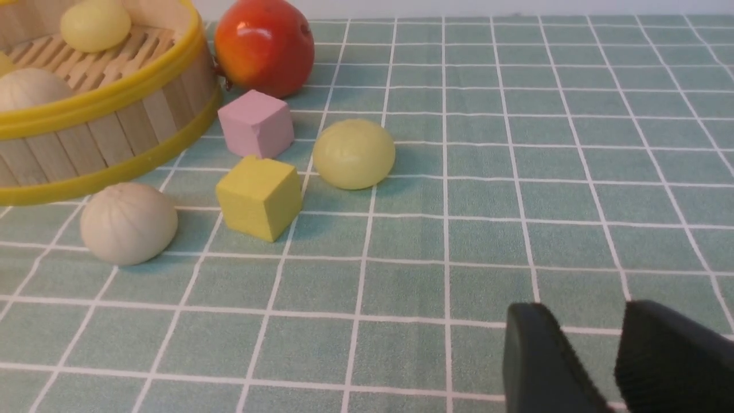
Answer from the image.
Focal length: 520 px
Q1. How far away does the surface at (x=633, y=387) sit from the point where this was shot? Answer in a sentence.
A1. It's roughly 0.106 m from the lens.

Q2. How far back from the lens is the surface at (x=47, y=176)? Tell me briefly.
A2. 0.339 m from the camera.

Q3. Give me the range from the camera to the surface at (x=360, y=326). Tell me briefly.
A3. Approximately 0.272 m.

